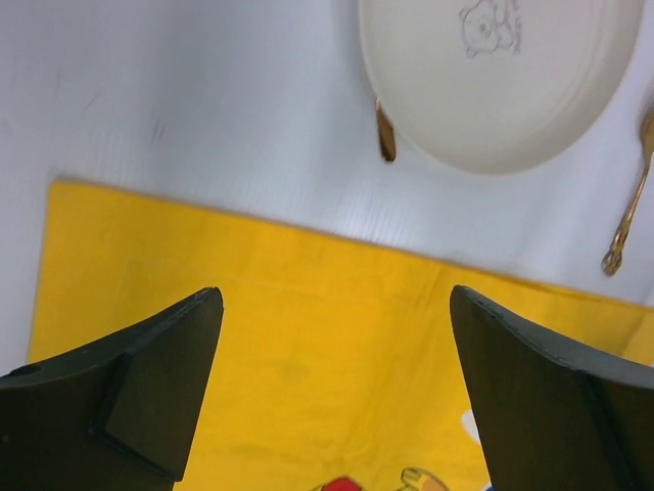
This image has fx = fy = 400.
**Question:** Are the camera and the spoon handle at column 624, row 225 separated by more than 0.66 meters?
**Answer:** No.

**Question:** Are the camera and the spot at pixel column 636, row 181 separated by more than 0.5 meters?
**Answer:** No.

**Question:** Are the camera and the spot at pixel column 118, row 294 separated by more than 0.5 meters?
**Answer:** No.

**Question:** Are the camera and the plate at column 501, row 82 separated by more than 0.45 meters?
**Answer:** No.

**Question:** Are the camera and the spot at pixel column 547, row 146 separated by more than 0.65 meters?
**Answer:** No.

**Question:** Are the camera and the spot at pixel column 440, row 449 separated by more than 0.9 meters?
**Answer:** No.

